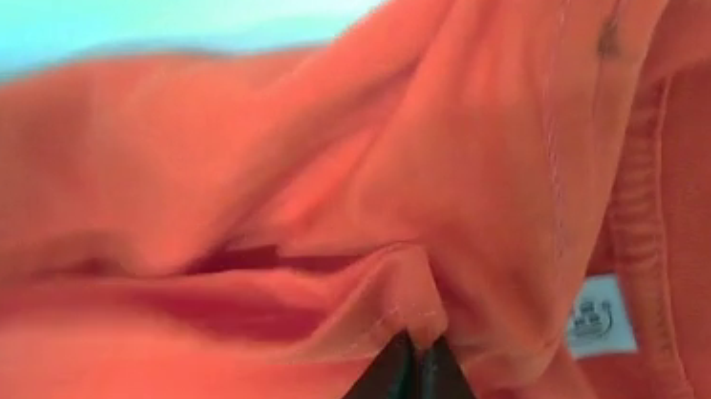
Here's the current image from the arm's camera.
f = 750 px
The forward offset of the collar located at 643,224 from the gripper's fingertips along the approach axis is 0.027 meters.
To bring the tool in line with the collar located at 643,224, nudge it right.
